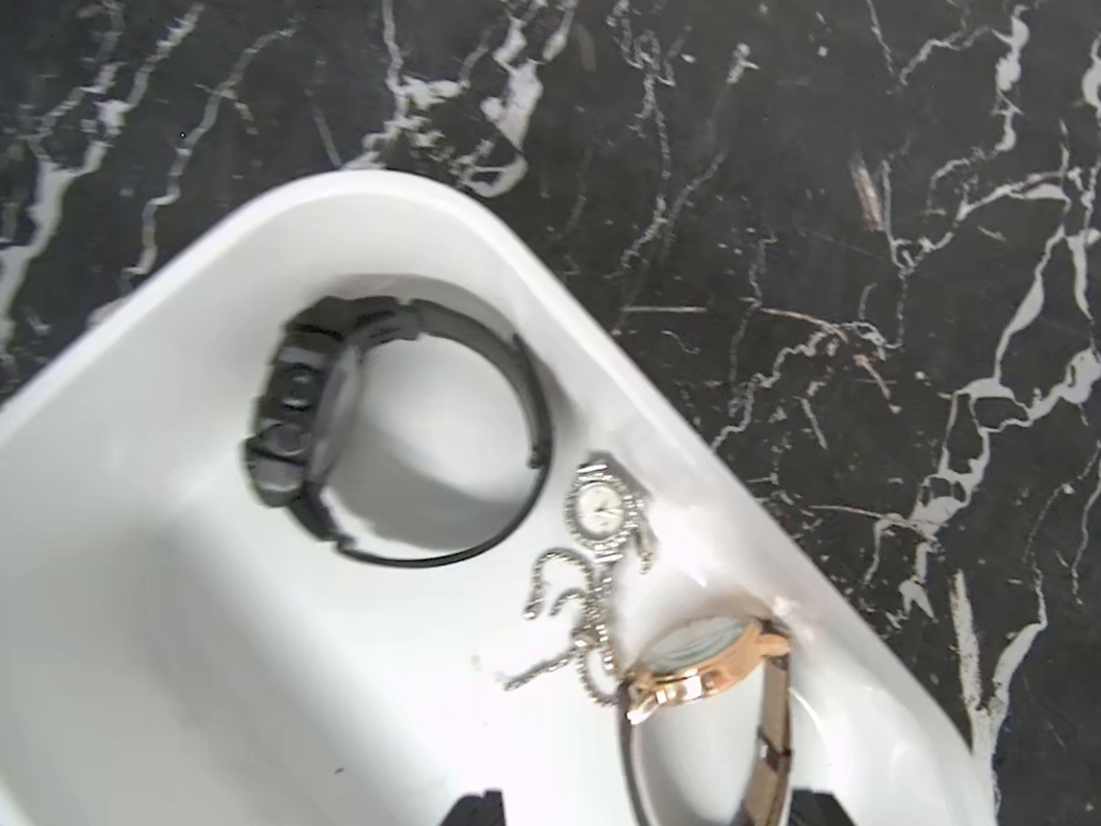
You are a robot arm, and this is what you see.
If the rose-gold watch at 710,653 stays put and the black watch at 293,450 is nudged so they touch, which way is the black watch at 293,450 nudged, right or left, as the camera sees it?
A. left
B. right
B.
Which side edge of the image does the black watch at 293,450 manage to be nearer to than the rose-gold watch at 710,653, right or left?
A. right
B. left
B.
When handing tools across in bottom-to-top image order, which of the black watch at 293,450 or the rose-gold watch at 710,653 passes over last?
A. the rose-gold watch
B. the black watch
B.
